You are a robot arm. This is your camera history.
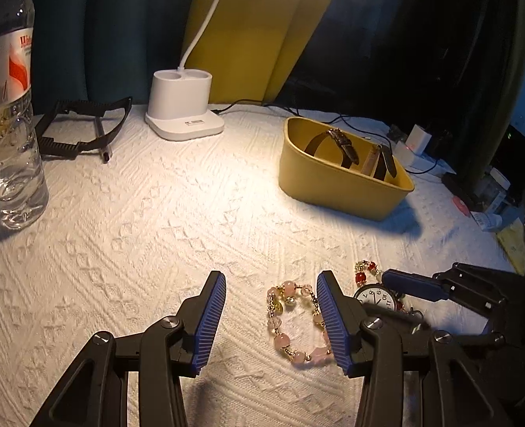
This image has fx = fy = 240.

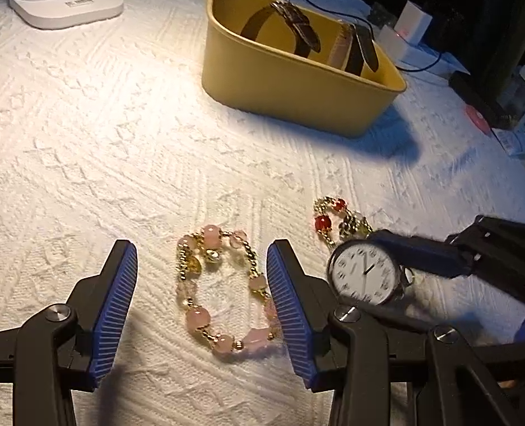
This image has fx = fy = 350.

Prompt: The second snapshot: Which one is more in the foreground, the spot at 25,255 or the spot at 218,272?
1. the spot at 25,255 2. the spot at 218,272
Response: 1. the spot at 25,255

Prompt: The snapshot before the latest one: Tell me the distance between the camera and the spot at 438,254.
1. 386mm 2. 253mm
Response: 2. 253mm

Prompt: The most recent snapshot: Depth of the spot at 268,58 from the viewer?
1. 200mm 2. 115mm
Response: 1. 200mm

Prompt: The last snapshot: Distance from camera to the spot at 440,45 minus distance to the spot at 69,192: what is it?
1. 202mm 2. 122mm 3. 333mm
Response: 3. 333mm

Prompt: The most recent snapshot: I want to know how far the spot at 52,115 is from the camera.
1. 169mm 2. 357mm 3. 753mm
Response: 1. 169mm

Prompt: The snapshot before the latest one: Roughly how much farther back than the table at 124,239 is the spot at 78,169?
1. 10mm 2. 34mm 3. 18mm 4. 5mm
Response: 2. 34mm

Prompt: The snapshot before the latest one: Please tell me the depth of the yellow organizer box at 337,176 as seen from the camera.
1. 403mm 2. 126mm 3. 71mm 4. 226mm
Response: 4. 226mm

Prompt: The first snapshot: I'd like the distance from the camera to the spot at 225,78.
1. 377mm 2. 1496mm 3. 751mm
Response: 1. 377mm

